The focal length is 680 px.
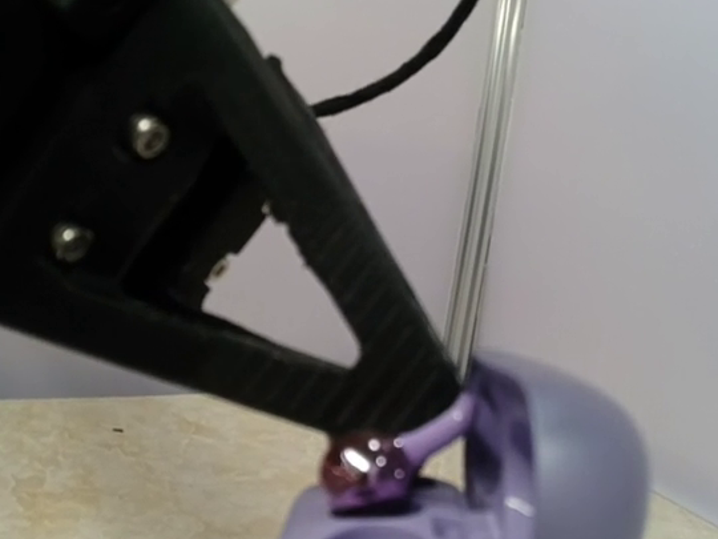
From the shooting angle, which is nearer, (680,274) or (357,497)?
(357,497)

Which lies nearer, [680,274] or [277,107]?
[277,107]

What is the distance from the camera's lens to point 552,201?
861 millimetres

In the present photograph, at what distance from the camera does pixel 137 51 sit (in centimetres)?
9.7

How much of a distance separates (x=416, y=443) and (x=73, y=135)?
0.224 feet

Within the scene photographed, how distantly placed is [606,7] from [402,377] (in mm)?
818

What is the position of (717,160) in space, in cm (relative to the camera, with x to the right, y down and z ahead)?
(37.1, -11.4, 65.1)

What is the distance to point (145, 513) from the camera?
0.50m

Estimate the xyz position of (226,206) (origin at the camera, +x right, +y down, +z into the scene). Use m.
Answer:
(-0.026, -0.012, 0.133)

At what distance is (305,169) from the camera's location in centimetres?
9.9

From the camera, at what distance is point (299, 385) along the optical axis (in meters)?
0.10

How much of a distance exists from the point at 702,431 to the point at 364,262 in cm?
67.9

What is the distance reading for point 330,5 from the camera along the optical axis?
0.80 metres

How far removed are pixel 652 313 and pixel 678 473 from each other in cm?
17.7

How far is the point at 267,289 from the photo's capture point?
2.741 ft

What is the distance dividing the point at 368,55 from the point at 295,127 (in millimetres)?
780

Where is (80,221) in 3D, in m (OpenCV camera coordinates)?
(-0.044, -0.008, 0.102)

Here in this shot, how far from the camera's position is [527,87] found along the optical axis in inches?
35.55

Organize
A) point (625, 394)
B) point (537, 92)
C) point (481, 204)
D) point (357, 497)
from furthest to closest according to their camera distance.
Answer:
point (481, 204), point (537, 92), point (625, 394), point (357, 497)

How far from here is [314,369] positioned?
0.10 m

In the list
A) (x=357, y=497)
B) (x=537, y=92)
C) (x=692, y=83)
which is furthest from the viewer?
(x=537, y=92)

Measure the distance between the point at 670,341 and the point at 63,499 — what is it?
24.23 inches

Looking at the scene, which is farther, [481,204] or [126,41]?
[481,204]
